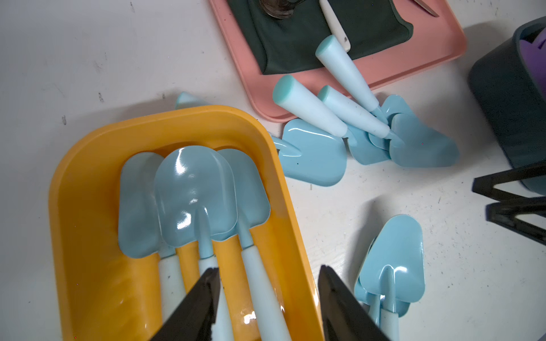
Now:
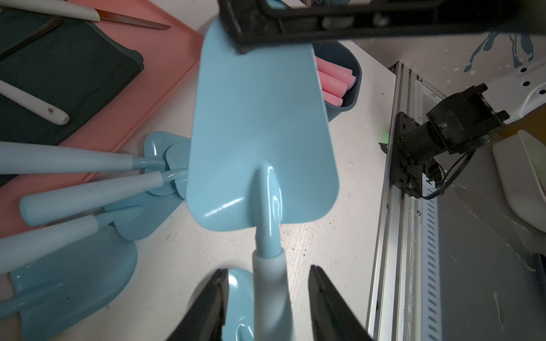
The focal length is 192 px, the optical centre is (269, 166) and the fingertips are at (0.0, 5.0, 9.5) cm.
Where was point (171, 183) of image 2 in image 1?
[386, 141]
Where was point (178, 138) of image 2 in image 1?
[409, 112]
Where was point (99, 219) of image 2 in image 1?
[346, 129]
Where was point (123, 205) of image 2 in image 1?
[351, 131]
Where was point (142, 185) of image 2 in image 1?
[376, 127]
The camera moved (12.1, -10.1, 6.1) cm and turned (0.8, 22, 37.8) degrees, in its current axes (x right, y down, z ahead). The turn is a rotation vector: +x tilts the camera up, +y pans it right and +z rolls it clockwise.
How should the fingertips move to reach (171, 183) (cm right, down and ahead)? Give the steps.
In image 1: (386, 141)
Lens distortion: small
Corrected for the turn = (386, 141) rotated by (-0.8, -22, -37.8) degrees = (272, 110)
Disparity in x = 272 - 171 = 101 px
Pixels from centre = 272 - 269 = 3 px
Depth = (focal length × move right - pixels from centre × move ahead) / disparity = (192 × 12.1 - 3 × 6.1) / 101 = (2323.2 - 18.3) / 101 = 2304.9 / 101 = 22.8 cm
Right of the camera = (x - centre x) × depth / focal length = (171 - 269) × 22.8 / 192 = -11.6 cm
Down from the camera = (y - centre y) × depth / focal length = (183 - 166) × 22.8 / 192 = 2.0 cm
Offset = (right, down, depth) - fingertips = (-11.6, 2.0, 22.8) - (0.0, 5.0, 9.5) = (-11.6, -3.0, 13.3) cm
If I closed now, would that point be between the fingertips? no
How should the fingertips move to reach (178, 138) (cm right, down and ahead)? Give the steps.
In image 1: (409, 112)
Lens distortion: small
Corrected for the turn = (409, 112) rotated by (-0.8, -22, -37.8) degrees = (271, 79)
Disparity in x = 271 - 178 = 93 px
Pixels from centre = 271 - 269 = 2 px
Depth = (focal length × move right - pixels from centre × move ahead) / disparity = (192 × 12.1 - 2 × 6.1) / 93 = (2323.2 - 12.2) / 93 = 2311 / 93 = 24.8 cm
Right of the camera ≈ -11.7 cm
Down from the camera ≈ -3.3 cm
Offset = (right, down, depth) - fingertips = (-11.7, -3.3, 24.8) - (0.0, 5.0, 9.5) = (-11.7, -8.3, 15.3) cm
If I closed now, would that point be between the fingertips? no
